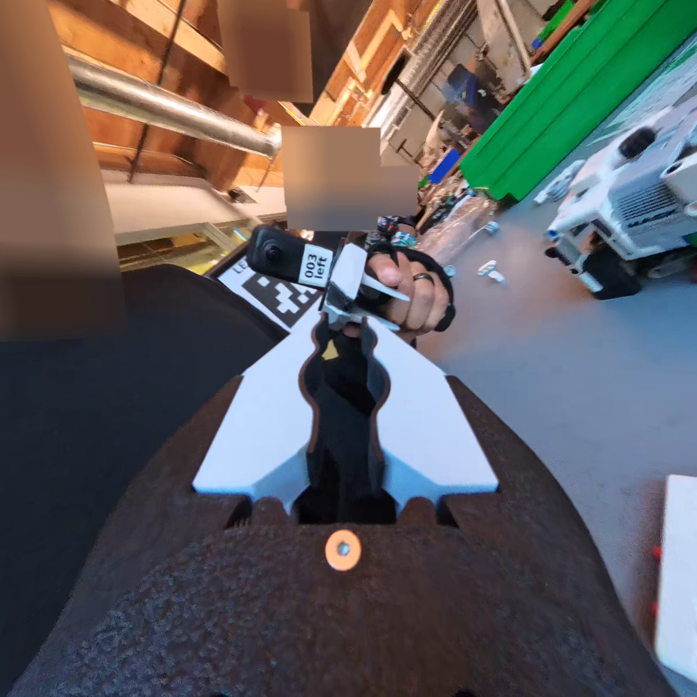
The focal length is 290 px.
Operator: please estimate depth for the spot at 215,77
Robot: 130.9 inches
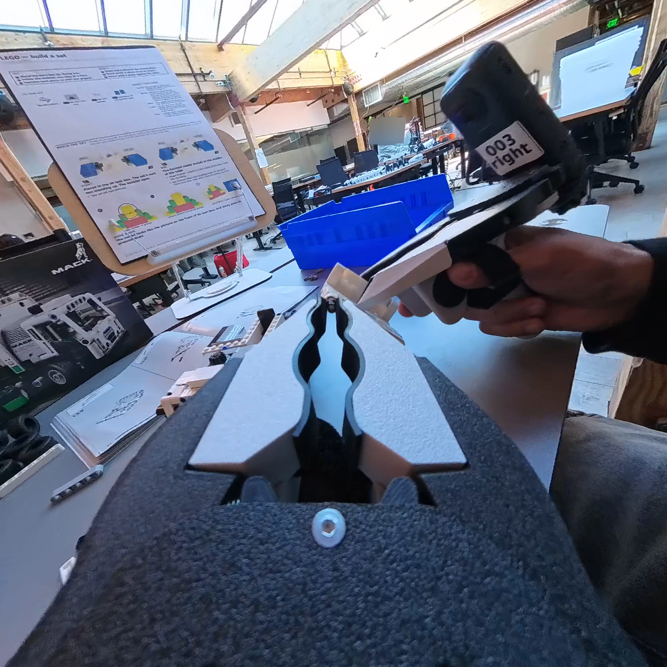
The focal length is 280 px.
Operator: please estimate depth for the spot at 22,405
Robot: 14.9 inches
